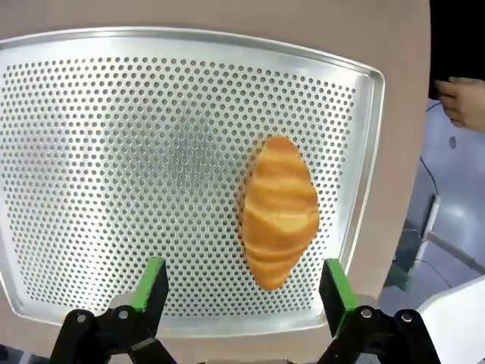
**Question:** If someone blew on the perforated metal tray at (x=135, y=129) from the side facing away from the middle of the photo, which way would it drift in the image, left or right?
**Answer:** right

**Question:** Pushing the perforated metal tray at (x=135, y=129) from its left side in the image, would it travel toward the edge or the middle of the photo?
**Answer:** the middle

